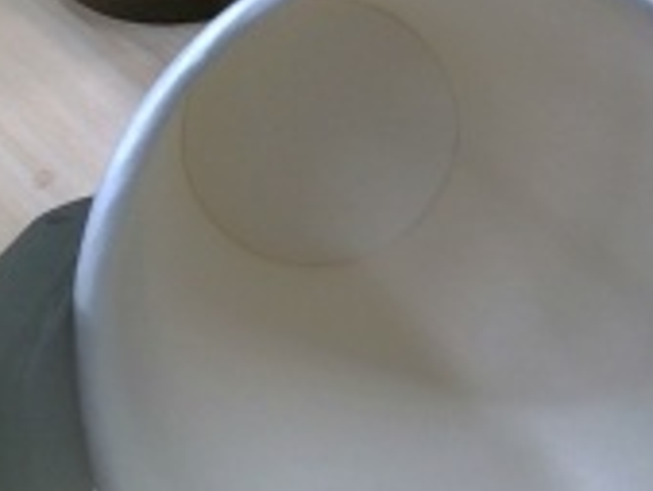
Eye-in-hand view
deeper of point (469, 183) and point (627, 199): point (469, 183)
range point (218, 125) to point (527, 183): 4.9 centimetres
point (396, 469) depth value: 10.1 centimetres
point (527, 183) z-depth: 11.8 centimetres
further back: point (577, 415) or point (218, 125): point (218, 125)
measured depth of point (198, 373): 10.0 centimetres
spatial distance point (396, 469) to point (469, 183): 5.2 centimetres
